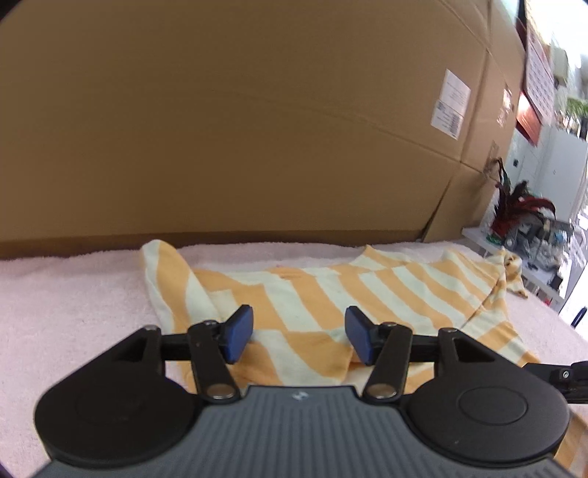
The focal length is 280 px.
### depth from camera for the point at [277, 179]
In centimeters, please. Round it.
27 cm

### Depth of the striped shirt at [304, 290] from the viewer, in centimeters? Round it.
24 cm

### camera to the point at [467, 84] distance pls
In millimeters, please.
307 mm

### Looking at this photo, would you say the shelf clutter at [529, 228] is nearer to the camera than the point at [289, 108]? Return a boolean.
false

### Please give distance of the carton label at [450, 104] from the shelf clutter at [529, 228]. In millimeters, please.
411 mm

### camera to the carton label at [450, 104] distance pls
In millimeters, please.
312 mm

